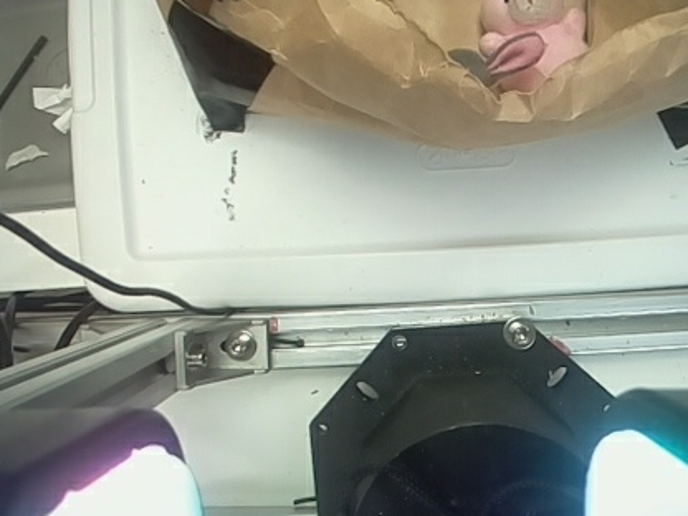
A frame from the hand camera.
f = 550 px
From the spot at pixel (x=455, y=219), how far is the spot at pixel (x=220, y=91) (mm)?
~135 mm
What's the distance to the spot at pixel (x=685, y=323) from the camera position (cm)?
Roughly 28 cm from the viewpoint.
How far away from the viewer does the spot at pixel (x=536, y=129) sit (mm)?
Its depth is about 171 mm.
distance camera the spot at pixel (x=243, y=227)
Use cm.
30 cm.
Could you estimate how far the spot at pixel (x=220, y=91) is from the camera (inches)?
I'd say 10 in.
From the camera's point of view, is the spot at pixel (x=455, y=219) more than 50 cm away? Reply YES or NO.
NO
